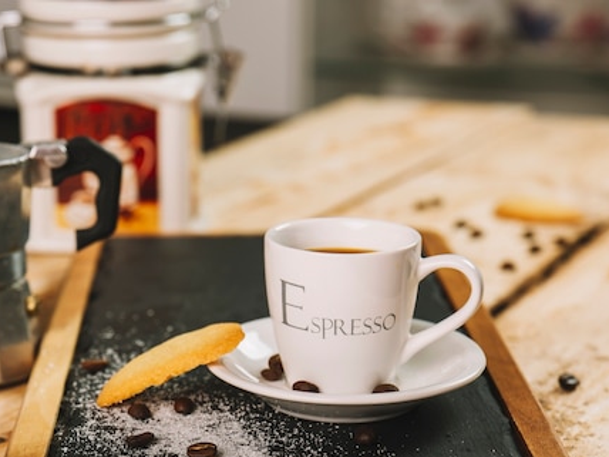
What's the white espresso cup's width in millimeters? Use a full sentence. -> A gripper closing on the white espresso cup needs an opening of about 75 mm.
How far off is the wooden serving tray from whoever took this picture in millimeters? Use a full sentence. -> Along the camera's viewing axis, the wooden serving tray is 771 mm out.
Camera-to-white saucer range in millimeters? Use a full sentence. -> From where the picture was taken, the white saucer is about 787 mm away.
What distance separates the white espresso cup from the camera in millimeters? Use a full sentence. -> The camera is separated from the white espresso cup by 789 mm.
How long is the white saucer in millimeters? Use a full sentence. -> Tip to tip, the white saucer measures about 117 mm.
